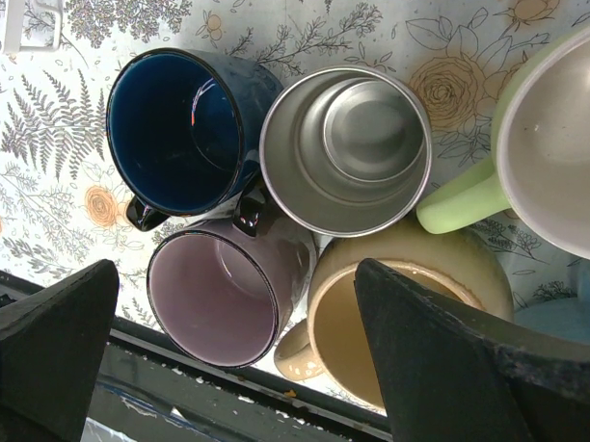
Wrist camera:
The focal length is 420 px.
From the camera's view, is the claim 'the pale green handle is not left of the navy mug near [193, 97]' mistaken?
no
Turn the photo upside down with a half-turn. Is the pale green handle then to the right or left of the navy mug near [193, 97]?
left
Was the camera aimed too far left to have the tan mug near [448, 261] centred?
yes
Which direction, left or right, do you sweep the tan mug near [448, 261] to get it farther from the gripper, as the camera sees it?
right
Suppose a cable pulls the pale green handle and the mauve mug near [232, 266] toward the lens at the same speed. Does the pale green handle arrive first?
yes
